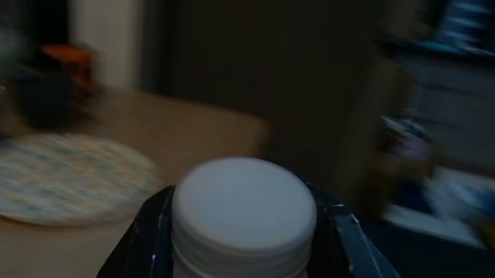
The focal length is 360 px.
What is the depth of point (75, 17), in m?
0.851
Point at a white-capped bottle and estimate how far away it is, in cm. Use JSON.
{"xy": [243, 242], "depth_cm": 7.4}
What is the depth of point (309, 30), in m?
0.863
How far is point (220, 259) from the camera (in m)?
0.075
